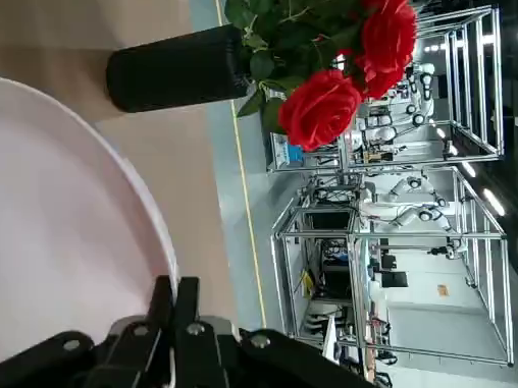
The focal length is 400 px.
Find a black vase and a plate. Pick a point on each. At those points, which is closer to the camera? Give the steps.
Black vase: pixel (193, 68), depth ≈ 49.8 cm
Plate: pixel (20, 234), depth ≈ 18.8 cm
Comparison: 18.8 < 49.8
Answer: plate
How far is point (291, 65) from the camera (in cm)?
49.4
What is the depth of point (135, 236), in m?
0.165
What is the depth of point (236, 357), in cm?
10.2
